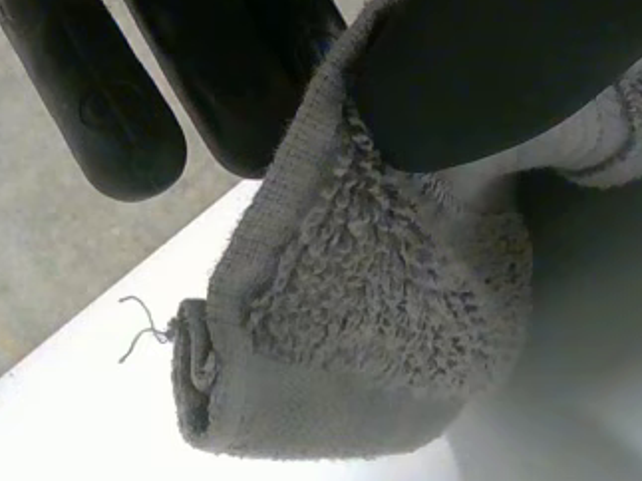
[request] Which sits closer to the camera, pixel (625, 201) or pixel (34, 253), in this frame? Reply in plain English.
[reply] Of the two, pixel (625, 201) and pixel (34, 253), the one nearest the camera is pixel (625, 201).
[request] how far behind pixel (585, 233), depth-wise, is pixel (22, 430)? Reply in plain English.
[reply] Subtracting the depth of pixel (585, 233) from that of pixel (22, 430) gives 0.259 metres.
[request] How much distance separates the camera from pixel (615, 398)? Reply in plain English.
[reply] Looking through the camera, pixel (615, 398) is about 0.225 metres away.
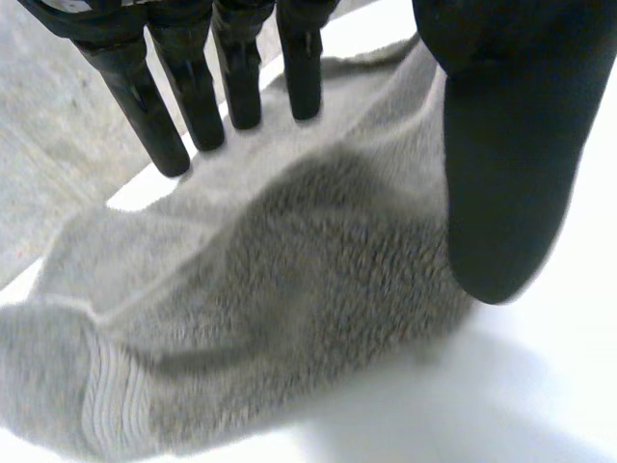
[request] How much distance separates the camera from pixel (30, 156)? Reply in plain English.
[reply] Looking through the camera, pixel (30, 156) is about 0.600 metres away.
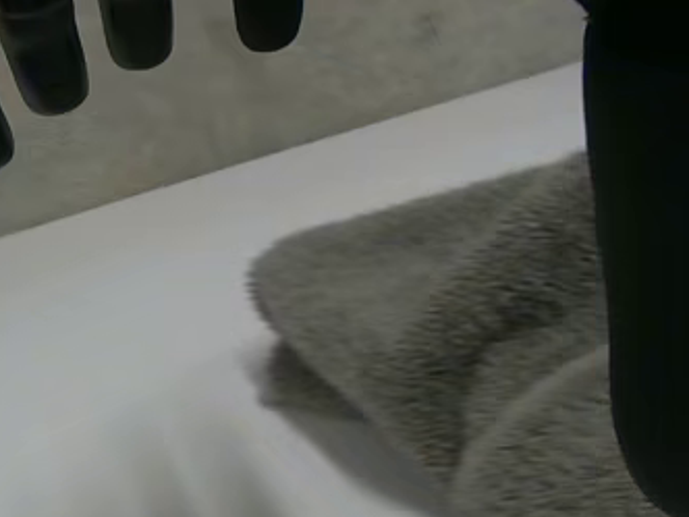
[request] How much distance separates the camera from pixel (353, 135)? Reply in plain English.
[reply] Looking through the camera, pixel (353, 135) is about 0.745 metres away.
